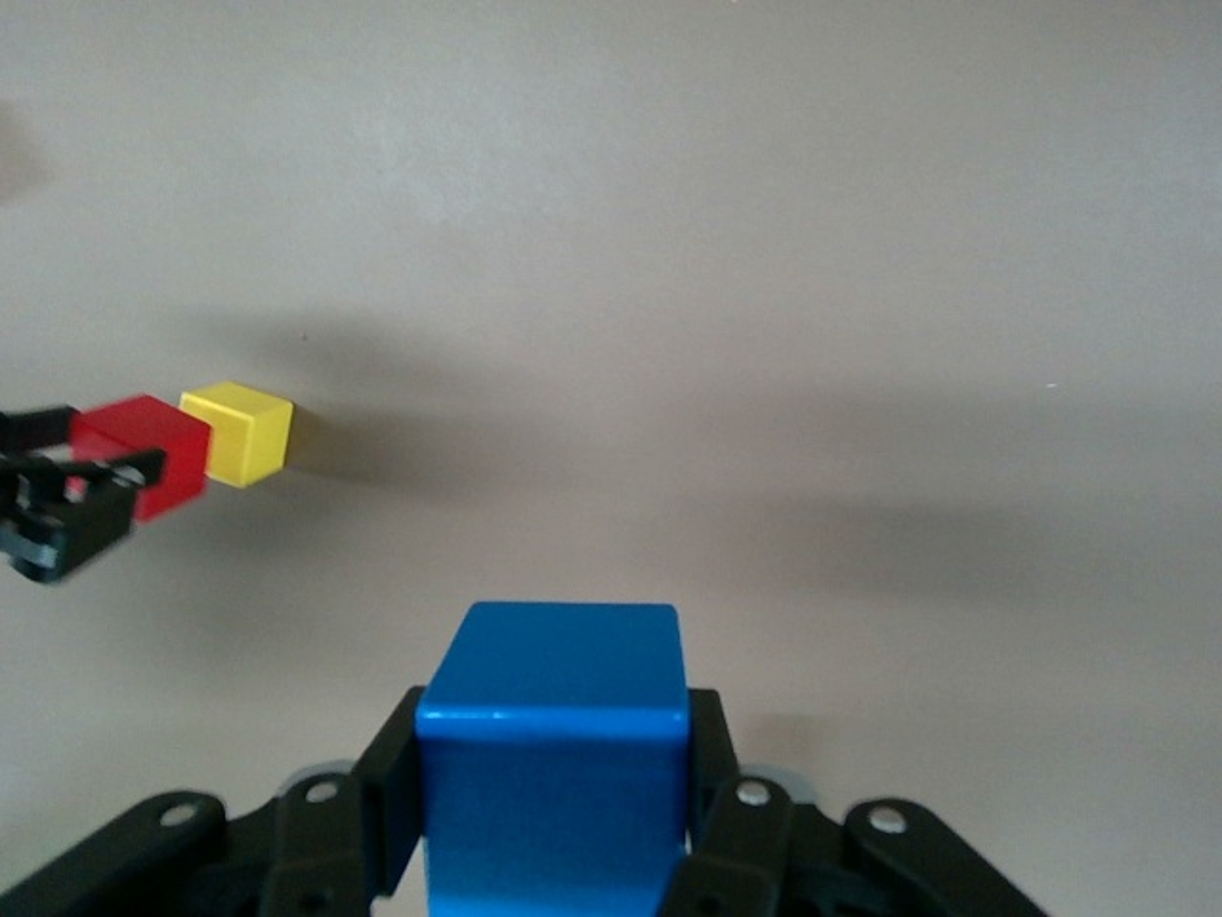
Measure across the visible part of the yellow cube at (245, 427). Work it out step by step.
Actual size: about 6.7 cm
Edge pixels: (227, 382), (266, 476)
Size in the image = sqrt((266 - 227)^2 + (476 - 382)^2) = 102 px
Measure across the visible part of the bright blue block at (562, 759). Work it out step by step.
Actual size: about 4.7 cm
Edge pixels: (421, 759), (688, 759)
Size in the image = 688 - 421 = 267 px
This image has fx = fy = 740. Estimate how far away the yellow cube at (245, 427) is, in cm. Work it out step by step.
Distance = focal length * actual size / size in the image = 740 * 6.7 / 102 = 48.6 cm
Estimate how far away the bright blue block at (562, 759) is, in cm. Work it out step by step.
Distance = focal length * actual size / size in the image = 740 * 4.7 / 267 = 13.0 cm
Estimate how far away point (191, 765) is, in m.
0.593
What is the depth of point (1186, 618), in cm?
47.4
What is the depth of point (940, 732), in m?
0.514
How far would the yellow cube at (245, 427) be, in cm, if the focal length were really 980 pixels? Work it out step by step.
Distance = focal length * actual size / size in the image = 980 * 6.7 / 102 = 64.4 cm
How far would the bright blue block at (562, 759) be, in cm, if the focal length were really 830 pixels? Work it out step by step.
Distance = focal length * actual size / size in the image = 830 * 4.7 / 267 = 14.6 cm
